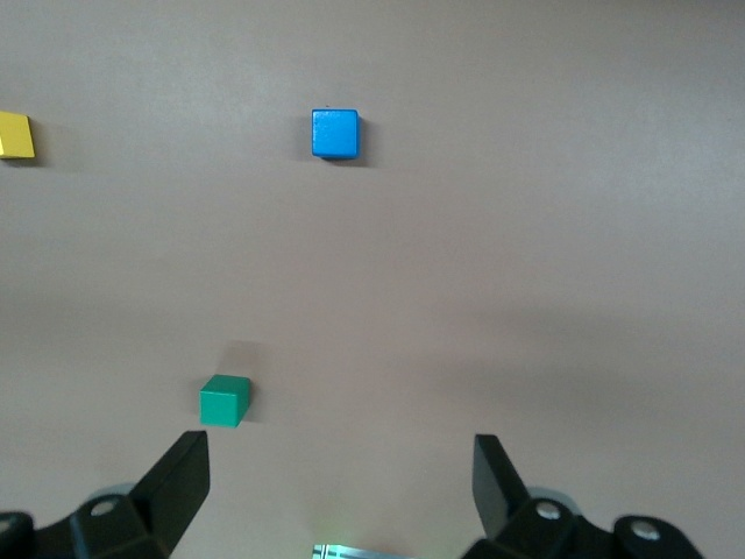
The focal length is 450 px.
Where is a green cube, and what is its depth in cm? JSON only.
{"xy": [226, 401], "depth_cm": 57.5}
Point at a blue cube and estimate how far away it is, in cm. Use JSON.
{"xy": [335, 133], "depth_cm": 49.6}
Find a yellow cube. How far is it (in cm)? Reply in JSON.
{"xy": [14, 135], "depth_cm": 53.0}
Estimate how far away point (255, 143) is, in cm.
54.8
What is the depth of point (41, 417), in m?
0.642
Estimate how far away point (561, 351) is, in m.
0.594
